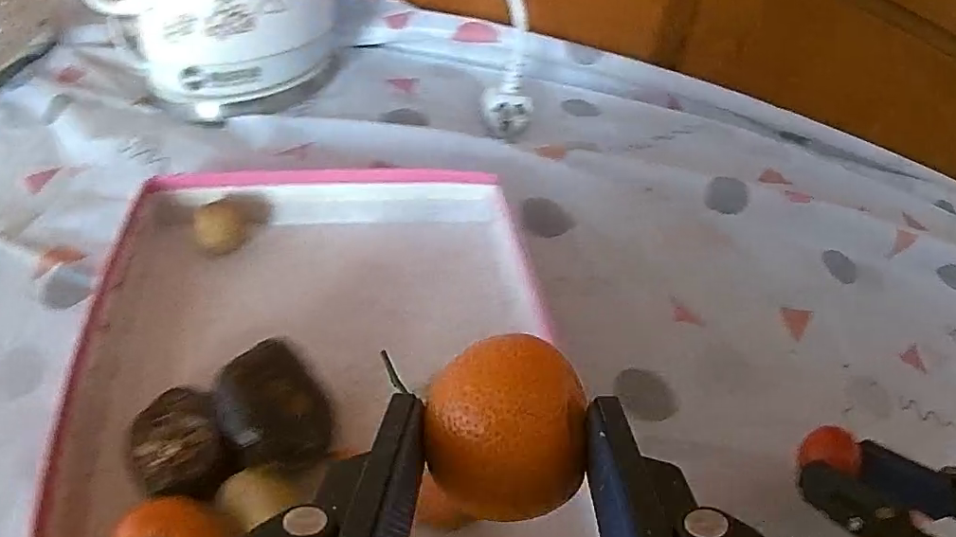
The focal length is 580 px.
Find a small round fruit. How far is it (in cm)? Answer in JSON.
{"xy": [504, 419], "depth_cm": 10.7}
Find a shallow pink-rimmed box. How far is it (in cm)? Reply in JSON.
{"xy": [356, 265], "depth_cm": 27.2}
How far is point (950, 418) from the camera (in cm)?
27.5
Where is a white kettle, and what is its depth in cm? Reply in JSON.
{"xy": [230, 0], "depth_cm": 30.7}
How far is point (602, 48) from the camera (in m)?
0.486
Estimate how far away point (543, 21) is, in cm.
47.4
